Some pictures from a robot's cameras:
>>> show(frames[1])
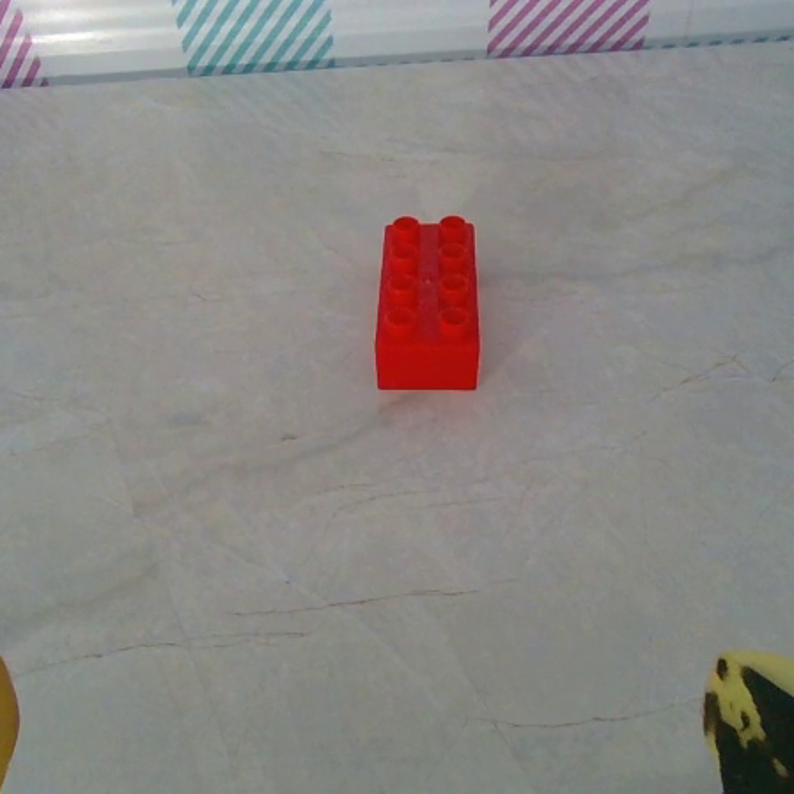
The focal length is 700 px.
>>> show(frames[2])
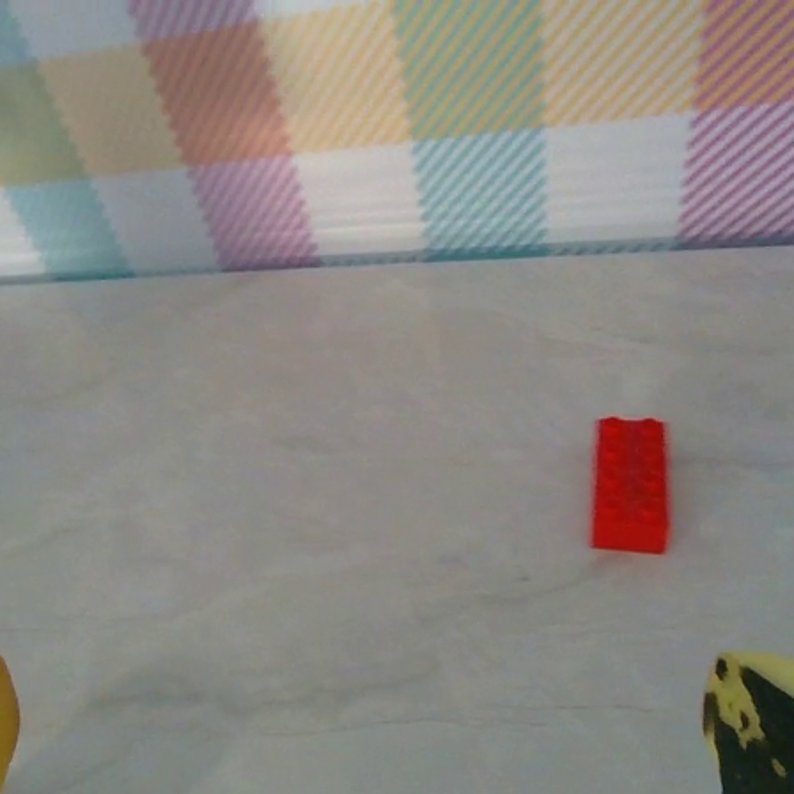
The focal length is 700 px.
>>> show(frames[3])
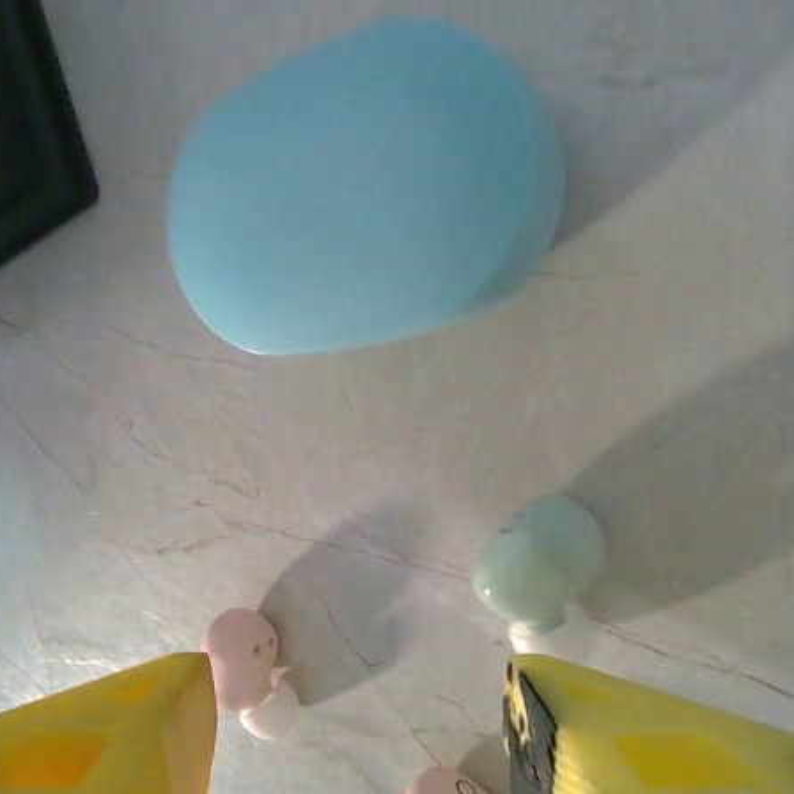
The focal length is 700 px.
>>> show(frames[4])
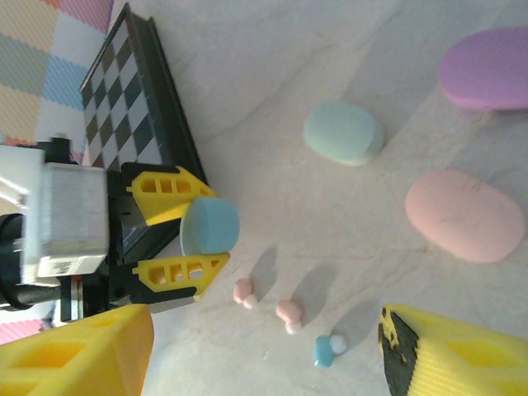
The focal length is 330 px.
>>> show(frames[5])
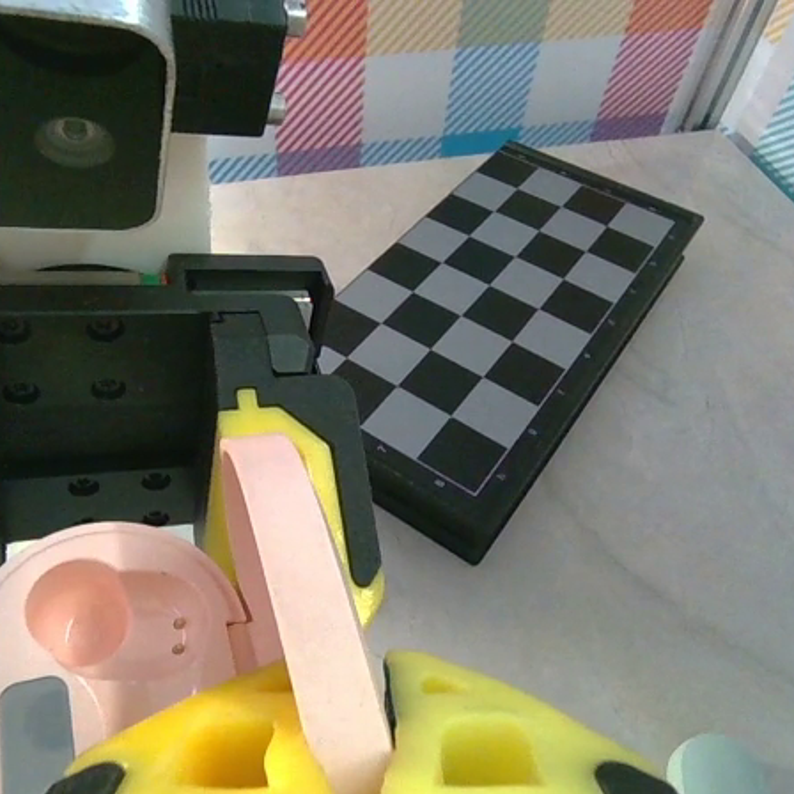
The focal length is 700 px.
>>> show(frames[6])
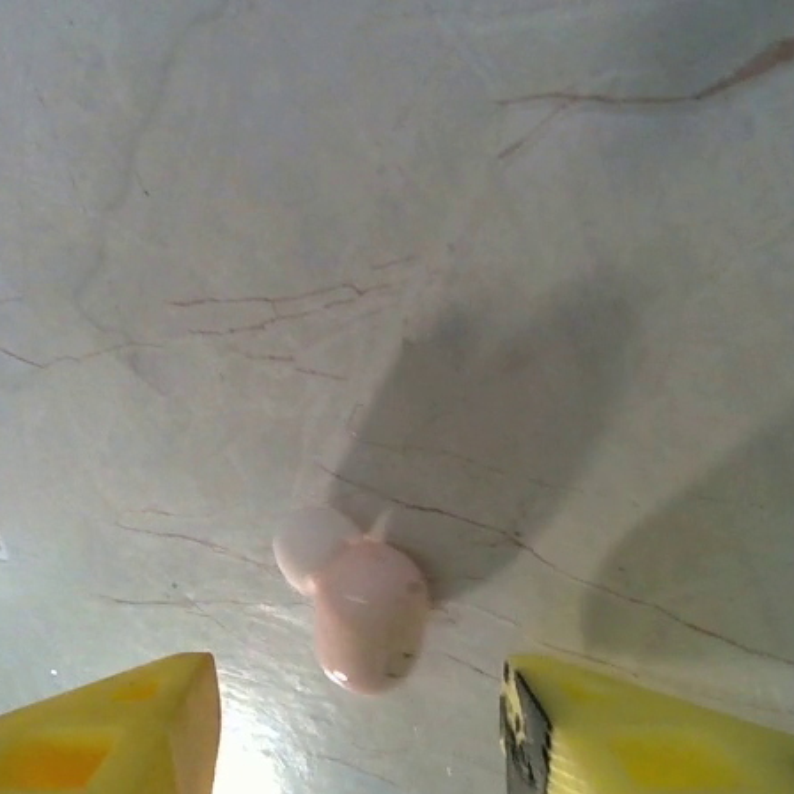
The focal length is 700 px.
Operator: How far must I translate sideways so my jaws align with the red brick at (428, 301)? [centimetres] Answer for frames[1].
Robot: 2 cm right.
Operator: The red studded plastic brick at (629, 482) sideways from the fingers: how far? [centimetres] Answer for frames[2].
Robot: Something like 12 cm right.
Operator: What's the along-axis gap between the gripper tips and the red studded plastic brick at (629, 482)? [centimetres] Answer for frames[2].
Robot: I'd say 20 cm.
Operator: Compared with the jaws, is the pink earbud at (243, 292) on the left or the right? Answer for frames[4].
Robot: Pretty sure it's left.
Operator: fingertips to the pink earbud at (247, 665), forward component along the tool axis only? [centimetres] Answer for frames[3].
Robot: 3 cm in the pointing direction.
